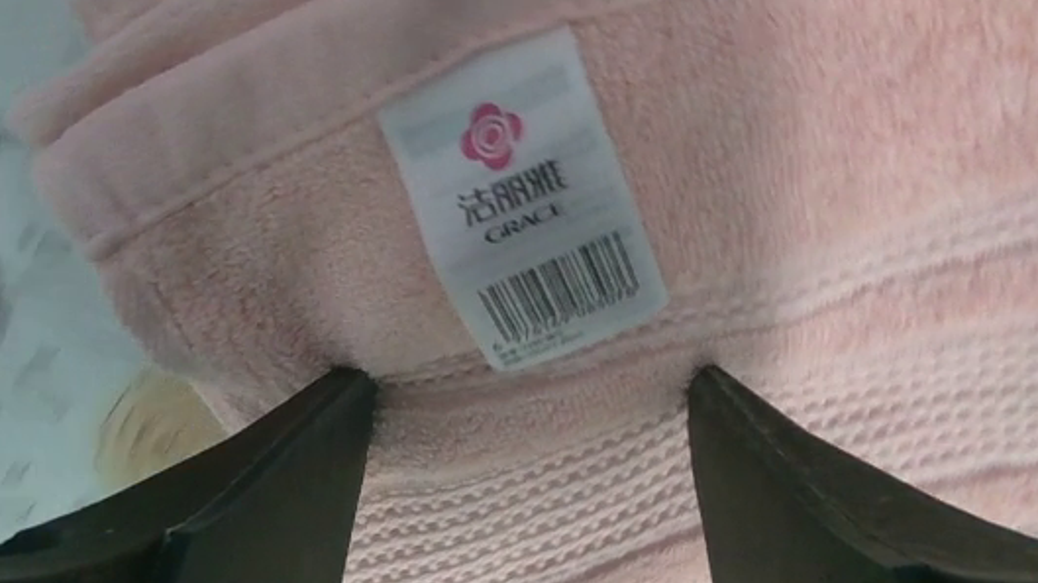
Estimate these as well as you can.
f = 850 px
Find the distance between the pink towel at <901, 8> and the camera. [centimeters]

about 13.7 cm

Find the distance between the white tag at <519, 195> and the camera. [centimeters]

about 13.3 cm

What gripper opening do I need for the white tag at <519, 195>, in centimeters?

about 3.3 cm

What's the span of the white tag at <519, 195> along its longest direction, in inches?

about 2.0 in

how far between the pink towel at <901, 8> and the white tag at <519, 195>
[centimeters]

about 7.0 cm

